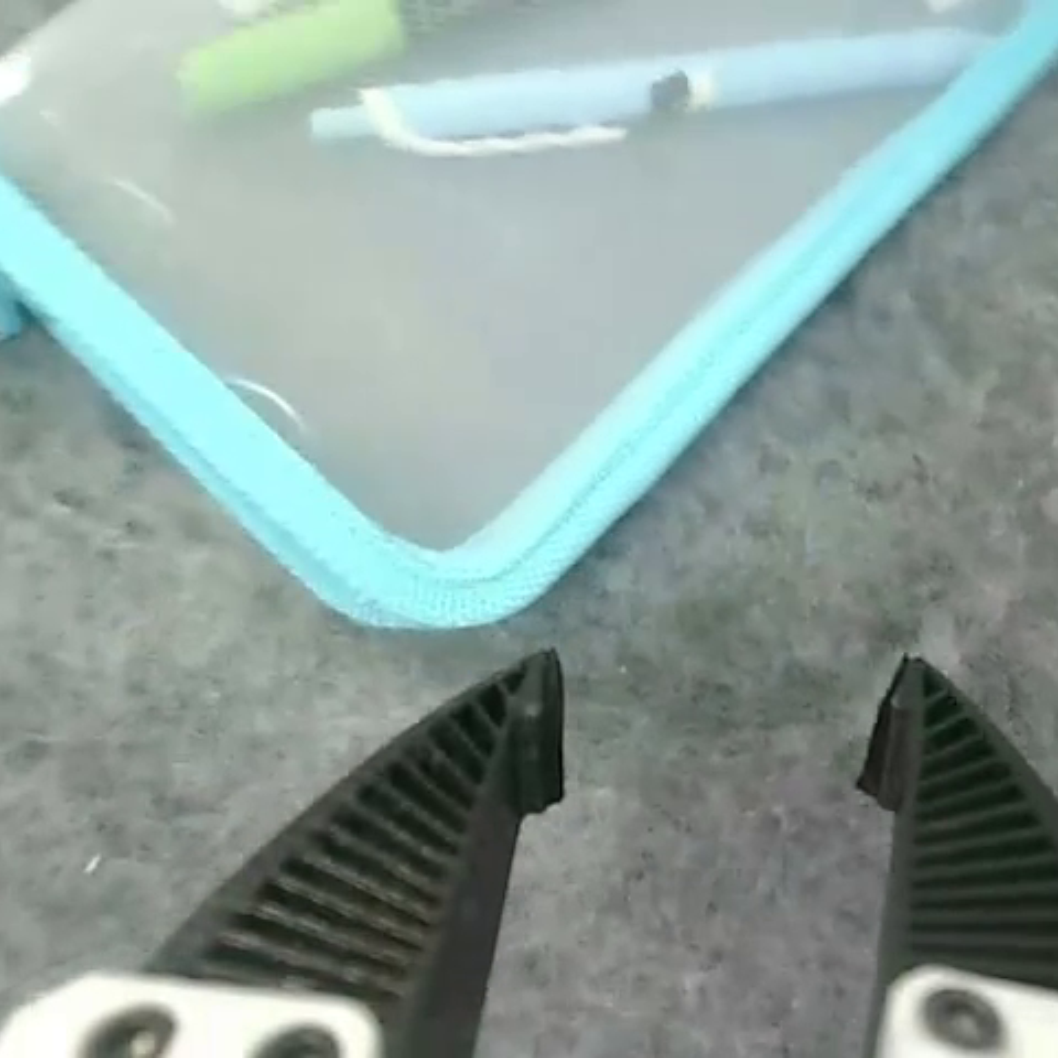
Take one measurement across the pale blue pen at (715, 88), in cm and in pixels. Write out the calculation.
Actual size ≈ 14.3 cm
Opposite edges: (311, 134), (973, 60)
Size in pixels = √((973 - 311)² + (134 - 60)²) = 666 px
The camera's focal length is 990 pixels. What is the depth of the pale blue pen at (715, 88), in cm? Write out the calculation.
Depth = focal length · actual size / size in pixels = 990 · 14.3 / 666 = 21.3 cm
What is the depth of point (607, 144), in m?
0.202
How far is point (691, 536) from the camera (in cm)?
19.2
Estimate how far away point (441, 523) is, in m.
0.183
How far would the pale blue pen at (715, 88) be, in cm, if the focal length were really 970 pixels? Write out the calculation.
Depth = focal length · actual size / size in pixels = 970 · 14.3 / 666 = 20.8 cm
